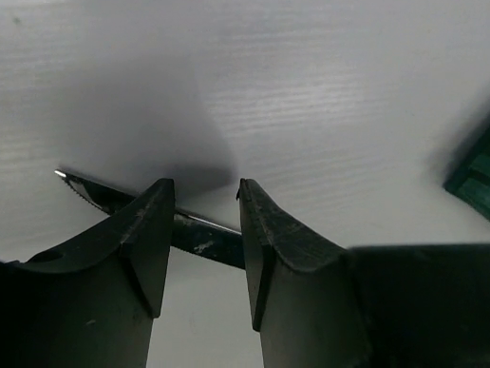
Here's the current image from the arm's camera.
Query: How far is it from the fingertips to the knife at (x=205, y=239) in millimetres? A rough figure will do. Number only.
Result: 30
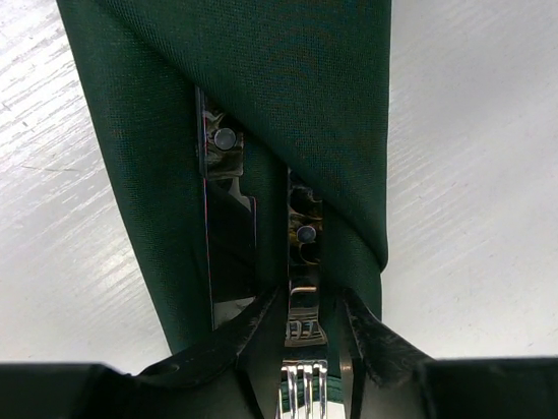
Query: How far is it from the fingertips to the cloth at (x=297, y=68) in millimetres? A rough figure will do. Number only.
Result: 78
